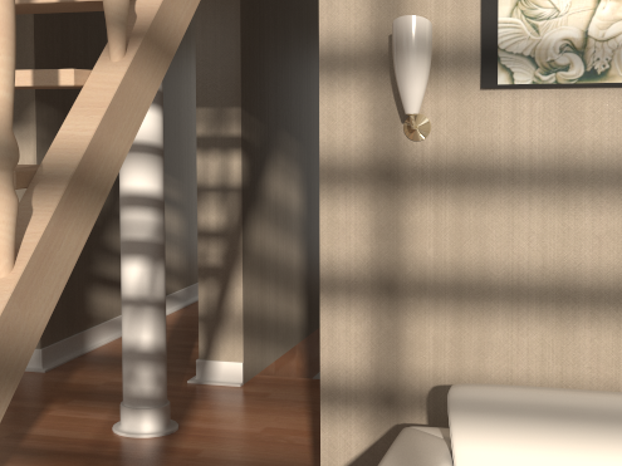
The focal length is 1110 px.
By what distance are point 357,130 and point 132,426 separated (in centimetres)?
226

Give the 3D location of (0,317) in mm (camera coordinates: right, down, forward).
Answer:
(-448, 122, 1592)

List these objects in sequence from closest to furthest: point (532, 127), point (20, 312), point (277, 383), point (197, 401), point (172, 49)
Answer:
1. point (20, 312)
2. point (172, 49)
3. point (532, 127)
4. point (197, 401)
5. point (277, 383)

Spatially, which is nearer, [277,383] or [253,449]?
[253,449]

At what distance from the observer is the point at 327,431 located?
136 inches

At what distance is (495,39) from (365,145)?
1.59ft

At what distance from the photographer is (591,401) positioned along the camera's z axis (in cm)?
282

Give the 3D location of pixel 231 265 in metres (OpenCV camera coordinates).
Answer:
(-0.42, 0.17, 5.88)

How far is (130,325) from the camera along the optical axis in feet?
16.3

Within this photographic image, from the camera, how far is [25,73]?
1.96 meters

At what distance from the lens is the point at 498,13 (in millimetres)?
3164

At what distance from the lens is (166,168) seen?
26.1ft

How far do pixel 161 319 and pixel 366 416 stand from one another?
1.81m

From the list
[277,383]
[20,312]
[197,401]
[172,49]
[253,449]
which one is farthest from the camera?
[277,383]

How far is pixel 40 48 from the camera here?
6.11m

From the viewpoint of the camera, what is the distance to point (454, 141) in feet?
10.7

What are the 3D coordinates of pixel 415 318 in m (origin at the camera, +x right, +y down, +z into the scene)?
(0.31, 0.25, 3.34)

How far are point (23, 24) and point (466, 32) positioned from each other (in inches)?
139

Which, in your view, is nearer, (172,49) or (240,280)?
(172,49)

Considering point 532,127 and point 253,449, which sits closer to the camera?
point 532,127

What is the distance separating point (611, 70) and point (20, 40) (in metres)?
3.87

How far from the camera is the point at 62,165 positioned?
182 cm

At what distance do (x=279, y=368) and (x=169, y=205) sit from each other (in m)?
1.93
